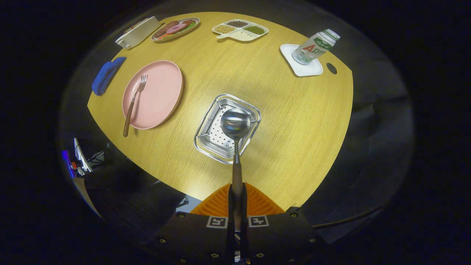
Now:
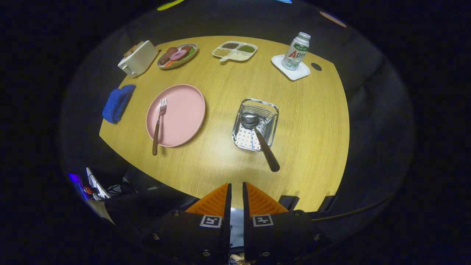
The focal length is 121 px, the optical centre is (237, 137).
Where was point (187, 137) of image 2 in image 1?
[159, 120]
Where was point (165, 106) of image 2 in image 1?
[144, 83]
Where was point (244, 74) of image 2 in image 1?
[241, 56]
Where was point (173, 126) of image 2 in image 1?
[148, 106]
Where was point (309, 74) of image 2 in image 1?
[320, 75]
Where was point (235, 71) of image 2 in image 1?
[231, 52]
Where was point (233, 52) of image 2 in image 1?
[237, 30]
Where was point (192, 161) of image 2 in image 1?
[160, 146]
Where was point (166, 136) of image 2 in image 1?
[139, 116]
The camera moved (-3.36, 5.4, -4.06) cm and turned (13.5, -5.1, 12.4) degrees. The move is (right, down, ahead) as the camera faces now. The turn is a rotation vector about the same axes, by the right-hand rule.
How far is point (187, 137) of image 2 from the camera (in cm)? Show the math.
In image 1: (159, 120)
Lens distortion: too large to triangulate
Depth by eye ≈ 29.3 cm
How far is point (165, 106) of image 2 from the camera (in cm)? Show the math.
In image 1: (144, 83)
Lens distortion: too large to triangulate
Depth by eye ≈ 32.1 cm
